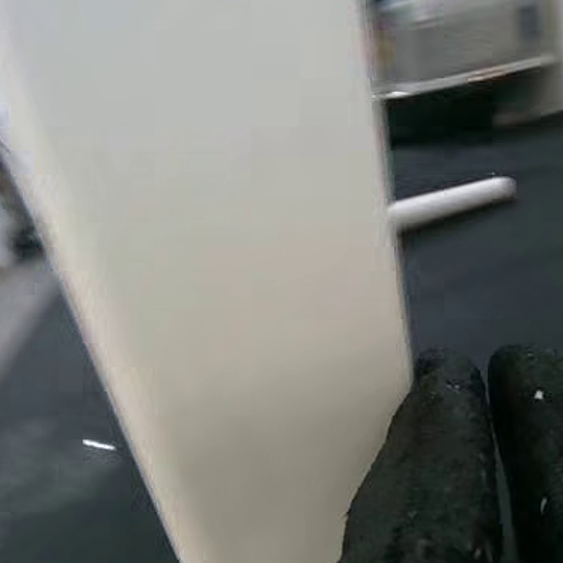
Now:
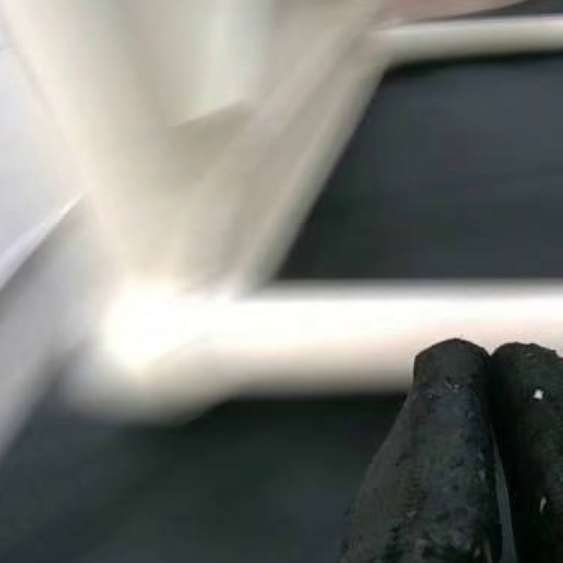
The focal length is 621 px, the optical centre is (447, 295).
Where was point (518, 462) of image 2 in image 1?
on the gripper
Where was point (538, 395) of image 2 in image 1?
on the gripper
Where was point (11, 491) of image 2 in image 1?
out of view
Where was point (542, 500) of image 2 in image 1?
on the gripper
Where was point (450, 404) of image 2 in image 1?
on the gripper
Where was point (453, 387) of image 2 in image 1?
on the gripper
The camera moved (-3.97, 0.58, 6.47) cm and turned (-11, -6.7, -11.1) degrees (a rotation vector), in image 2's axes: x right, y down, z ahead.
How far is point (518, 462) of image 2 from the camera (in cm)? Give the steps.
In image 1: it moves with the camera, so can't triangulate
Depth by eye ≈ 7.4 cm
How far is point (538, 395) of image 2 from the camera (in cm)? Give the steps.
In image 1: it moves with the camera, so can't triangulate
Depth by eye ≈ 7.7 cm
